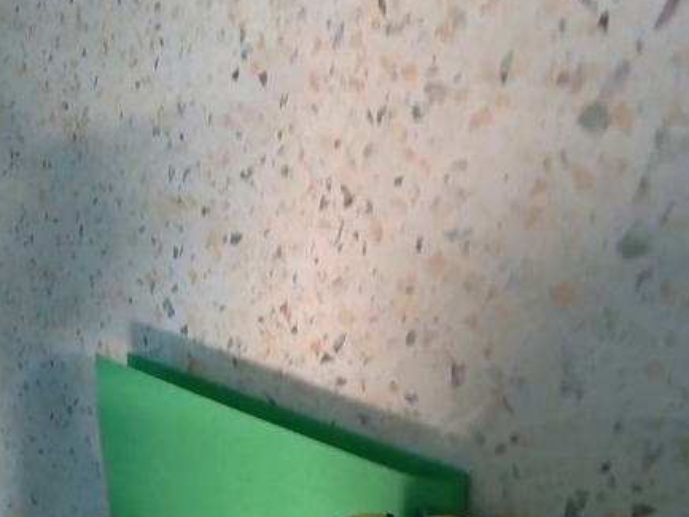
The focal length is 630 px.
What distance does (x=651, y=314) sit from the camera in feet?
0.240

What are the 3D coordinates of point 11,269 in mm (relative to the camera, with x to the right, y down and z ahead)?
(-103, 4, 201)

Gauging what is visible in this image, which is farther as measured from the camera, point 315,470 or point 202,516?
point 202,516

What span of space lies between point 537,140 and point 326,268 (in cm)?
4.3

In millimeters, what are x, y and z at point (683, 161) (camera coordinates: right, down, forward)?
(40, -12, 71)

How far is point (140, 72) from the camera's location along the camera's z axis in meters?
0.151

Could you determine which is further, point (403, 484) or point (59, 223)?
point (59, 223)

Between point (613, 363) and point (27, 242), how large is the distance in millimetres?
174

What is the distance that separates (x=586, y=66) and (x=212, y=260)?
83 millimetres

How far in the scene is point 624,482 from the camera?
75 mm

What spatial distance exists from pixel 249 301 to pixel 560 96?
0.070 metres

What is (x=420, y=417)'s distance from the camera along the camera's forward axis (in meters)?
0.096

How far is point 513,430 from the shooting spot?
8.5cm

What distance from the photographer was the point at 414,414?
0.318 ft

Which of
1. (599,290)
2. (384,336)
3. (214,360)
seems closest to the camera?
(599,290)

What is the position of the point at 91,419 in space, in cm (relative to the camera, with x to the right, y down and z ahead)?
(-6.7, 4.3, 16.8)

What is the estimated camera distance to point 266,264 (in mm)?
121

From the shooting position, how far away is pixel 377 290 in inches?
4.04

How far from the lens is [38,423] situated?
0.190m

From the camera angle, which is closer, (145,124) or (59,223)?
(145,124)

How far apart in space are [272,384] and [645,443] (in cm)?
6.9

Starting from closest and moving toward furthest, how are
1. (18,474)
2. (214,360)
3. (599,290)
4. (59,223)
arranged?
(599,290) < (214,360) < (59,223) < (18,474)
